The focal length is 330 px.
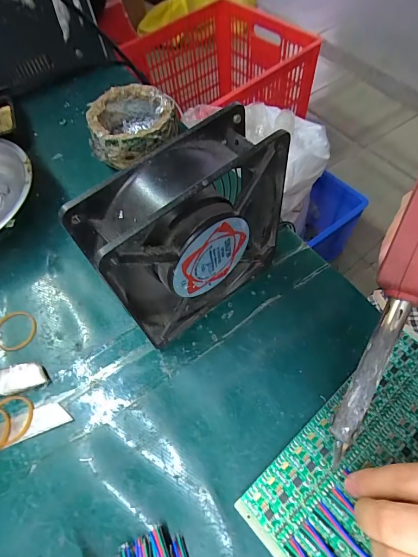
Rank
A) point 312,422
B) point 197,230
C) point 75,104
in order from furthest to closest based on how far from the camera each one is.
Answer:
point 75,104 > point 312,422 > point 197,230

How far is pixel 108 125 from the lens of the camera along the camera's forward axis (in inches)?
13.89

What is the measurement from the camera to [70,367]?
0.792 feet

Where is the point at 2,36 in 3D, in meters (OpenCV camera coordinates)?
(-0.215, -0.252, 0.349)

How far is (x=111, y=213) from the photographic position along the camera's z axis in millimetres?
169

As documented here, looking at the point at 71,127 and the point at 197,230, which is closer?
the point at 197,230

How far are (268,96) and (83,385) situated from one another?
3.544ft

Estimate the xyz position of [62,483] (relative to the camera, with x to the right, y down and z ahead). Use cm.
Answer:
(-9.1, 12.8, 20.4)

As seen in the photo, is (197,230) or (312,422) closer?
(197,230)

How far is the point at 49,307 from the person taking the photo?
0.876 ft

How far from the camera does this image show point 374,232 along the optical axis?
111.1 centimetres

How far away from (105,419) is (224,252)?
0.450 ft

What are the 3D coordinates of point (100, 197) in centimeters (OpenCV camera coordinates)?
(-5.4, -4.0, 16.3)

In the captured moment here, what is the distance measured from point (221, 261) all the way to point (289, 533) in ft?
0.530

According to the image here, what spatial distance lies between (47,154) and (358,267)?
0.998 meters

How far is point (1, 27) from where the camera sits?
34.3cm

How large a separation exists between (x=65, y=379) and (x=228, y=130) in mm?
201

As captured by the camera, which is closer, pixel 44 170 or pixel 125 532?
pixel 125 532

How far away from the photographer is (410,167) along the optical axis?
56.18 inches

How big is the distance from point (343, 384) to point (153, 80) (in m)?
1.299

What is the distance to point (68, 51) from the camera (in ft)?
1.268

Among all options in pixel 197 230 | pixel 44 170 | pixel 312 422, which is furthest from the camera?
pixel 44 170

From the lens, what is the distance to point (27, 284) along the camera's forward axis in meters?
0.279
